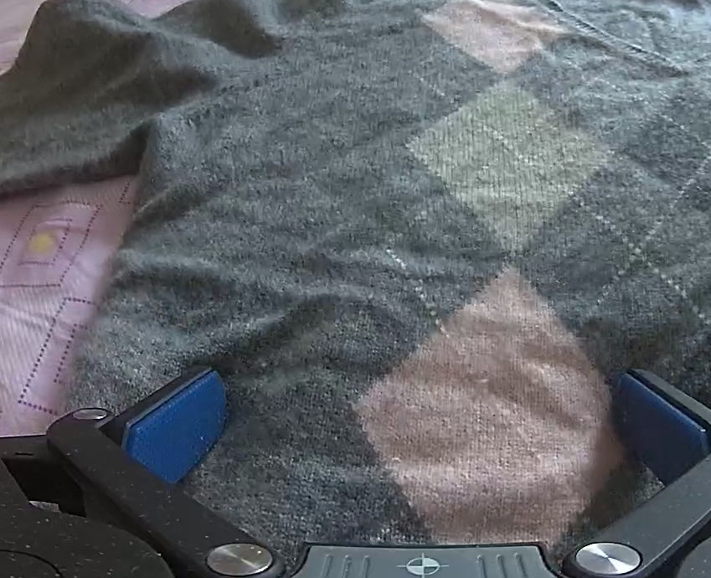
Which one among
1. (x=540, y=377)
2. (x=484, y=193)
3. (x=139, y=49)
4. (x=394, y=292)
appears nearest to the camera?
(x=540, y=377)

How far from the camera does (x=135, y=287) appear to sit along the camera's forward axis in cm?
17.0

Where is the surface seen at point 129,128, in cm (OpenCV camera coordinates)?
(-8.9, -6.0, 22.5)

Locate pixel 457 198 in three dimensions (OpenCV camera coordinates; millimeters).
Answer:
(31, -27, 185)

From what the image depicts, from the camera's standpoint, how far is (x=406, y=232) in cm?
17.7

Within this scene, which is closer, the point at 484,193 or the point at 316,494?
the point at 316,494

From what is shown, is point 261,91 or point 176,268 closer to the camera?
point 176,268

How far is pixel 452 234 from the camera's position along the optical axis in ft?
0.574

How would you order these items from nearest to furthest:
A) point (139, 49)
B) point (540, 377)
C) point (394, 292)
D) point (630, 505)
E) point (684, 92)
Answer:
point (630, 505), point (540, 377), point (394, 292), point (684, 92), point (139, 49)

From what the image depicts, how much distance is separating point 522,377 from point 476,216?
0.184 feet

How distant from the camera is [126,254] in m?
0.182

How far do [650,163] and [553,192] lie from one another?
1.49 inches

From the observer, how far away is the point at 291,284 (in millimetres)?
168

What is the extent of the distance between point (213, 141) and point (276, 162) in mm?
27

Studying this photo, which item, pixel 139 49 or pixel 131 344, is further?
pixel 139 49

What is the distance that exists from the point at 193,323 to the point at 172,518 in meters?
0.092

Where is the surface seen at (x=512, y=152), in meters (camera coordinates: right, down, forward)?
(0.051, -0.045, 0.197)

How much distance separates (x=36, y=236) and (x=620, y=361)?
19.2cm

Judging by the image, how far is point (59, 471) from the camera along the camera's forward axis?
90mm

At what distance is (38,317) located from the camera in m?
0.178

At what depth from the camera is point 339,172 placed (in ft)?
0.649

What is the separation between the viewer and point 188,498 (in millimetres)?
78

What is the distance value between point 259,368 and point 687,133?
16.5cm
